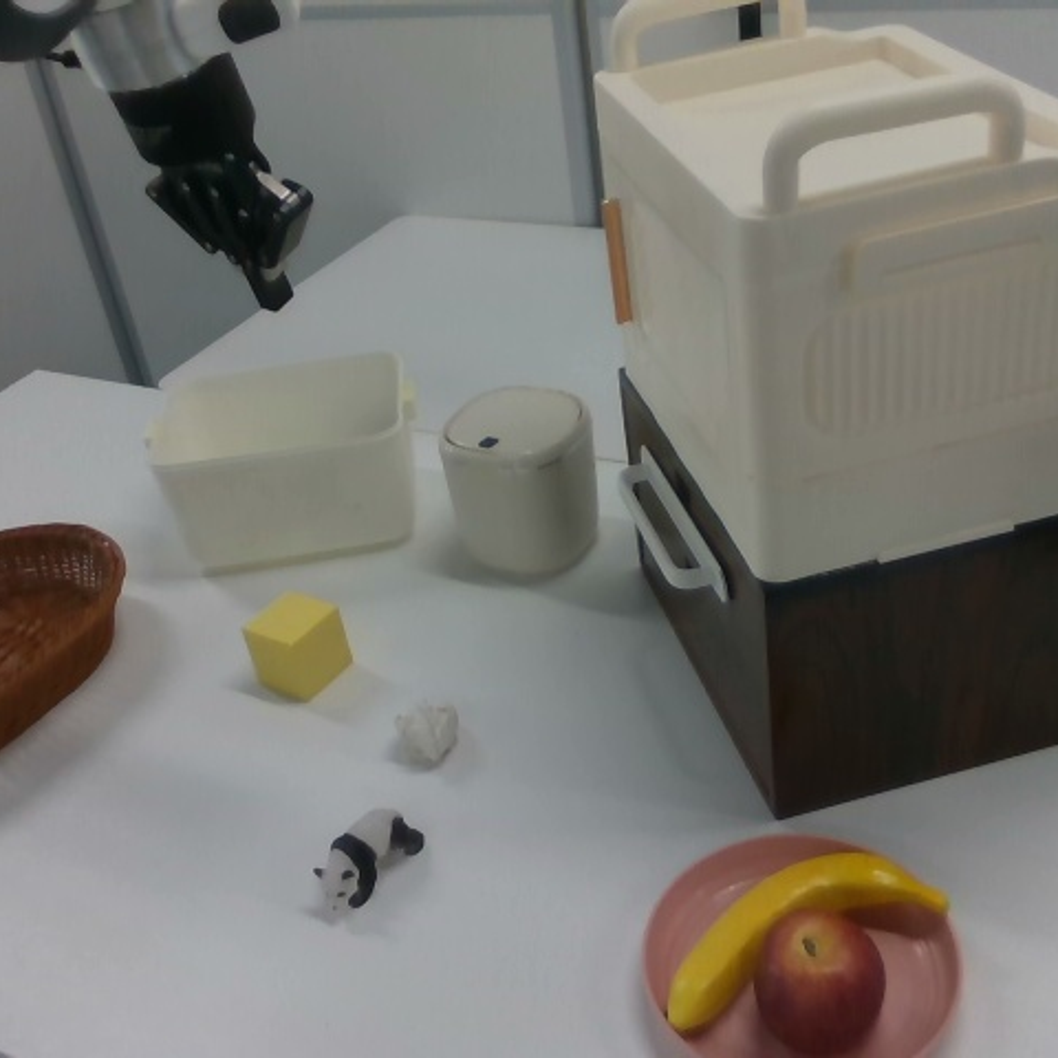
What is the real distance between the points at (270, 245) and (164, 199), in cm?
8.6
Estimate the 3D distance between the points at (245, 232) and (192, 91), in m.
0.10
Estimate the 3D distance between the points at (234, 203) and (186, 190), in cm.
3.2
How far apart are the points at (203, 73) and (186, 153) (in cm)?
4.6
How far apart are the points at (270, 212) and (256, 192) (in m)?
0.01
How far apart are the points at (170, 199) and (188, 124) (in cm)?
10.0
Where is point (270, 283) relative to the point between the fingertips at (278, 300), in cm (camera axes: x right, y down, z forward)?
-0.1, -0.8, -2.4
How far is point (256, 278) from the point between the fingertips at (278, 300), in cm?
3.0
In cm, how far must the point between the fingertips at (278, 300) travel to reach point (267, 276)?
3.1
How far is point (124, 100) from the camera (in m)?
0.77
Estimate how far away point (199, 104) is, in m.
0.77
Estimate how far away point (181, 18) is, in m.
0.73
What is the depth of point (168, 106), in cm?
76.2
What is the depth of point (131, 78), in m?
0.74
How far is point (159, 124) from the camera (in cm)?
77.1
